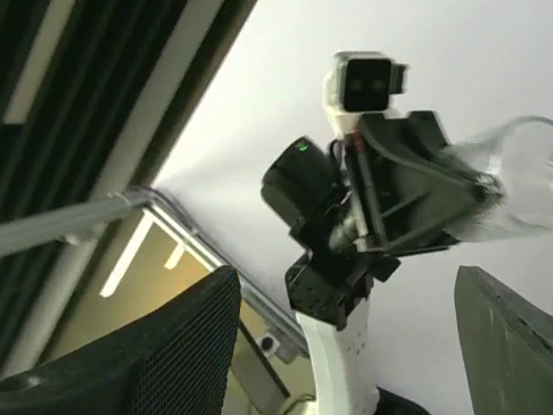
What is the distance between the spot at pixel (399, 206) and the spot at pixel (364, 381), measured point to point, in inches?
about 12.2 inches
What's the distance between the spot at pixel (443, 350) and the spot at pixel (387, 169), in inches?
about 23.3 inches
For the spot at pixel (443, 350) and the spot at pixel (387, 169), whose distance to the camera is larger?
the spot at pixel (443, 350)
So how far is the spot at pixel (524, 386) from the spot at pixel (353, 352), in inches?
about 19.7 inches
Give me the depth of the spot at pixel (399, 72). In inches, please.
about 17.0 inches
